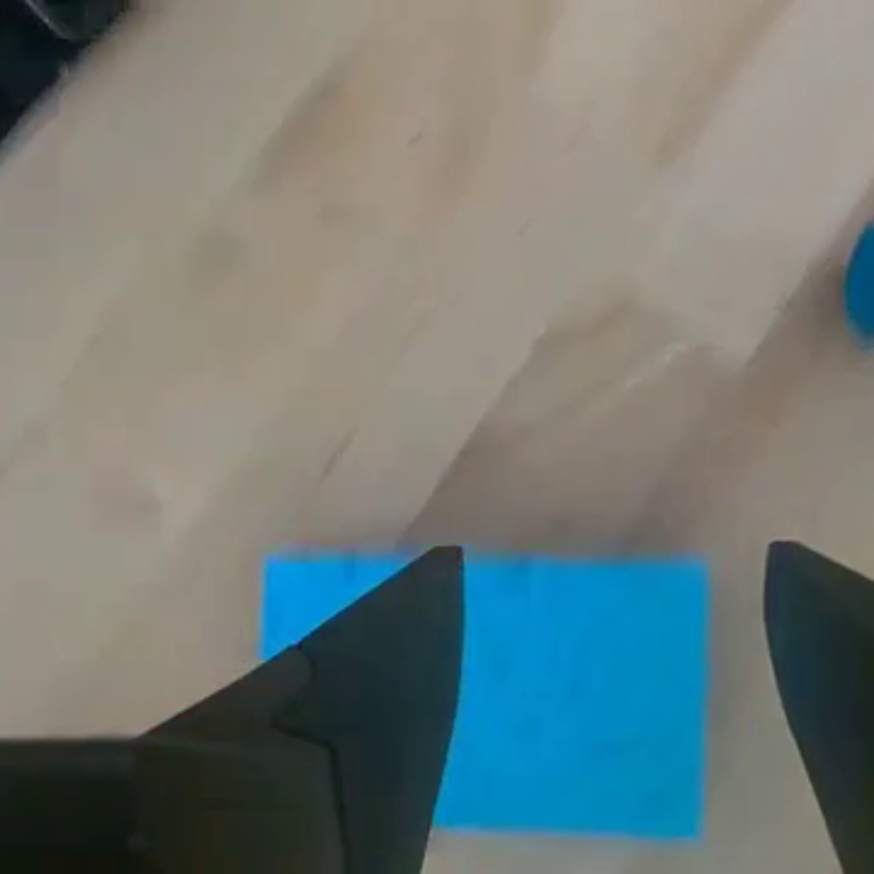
### how far to strafe and how far to raise or lower to aim at the blue sponge
[inches] Format: JSON Use signs: + is right and up.
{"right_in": -0.1, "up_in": -2.8}

### What is the remaining forward travel for the fingers to reach the blue sponge? [inches] Format: JSON
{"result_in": 1.9}

